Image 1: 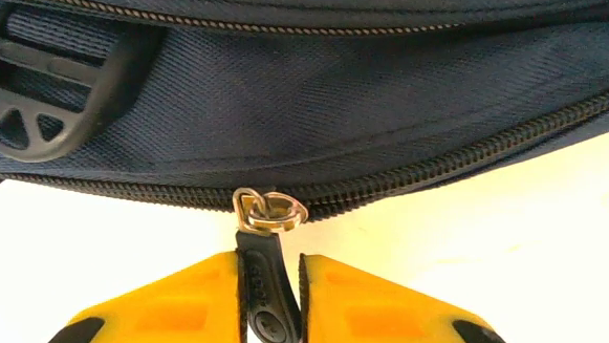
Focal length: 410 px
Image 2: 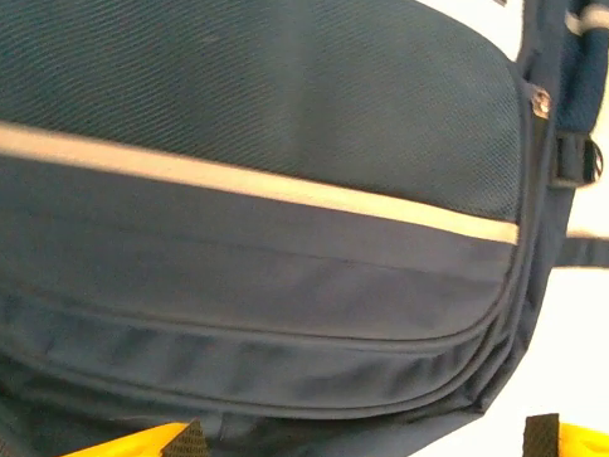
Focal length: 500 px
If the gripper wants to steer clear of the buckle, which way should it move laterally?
left
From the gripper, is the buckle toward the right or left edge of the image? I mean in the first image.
left
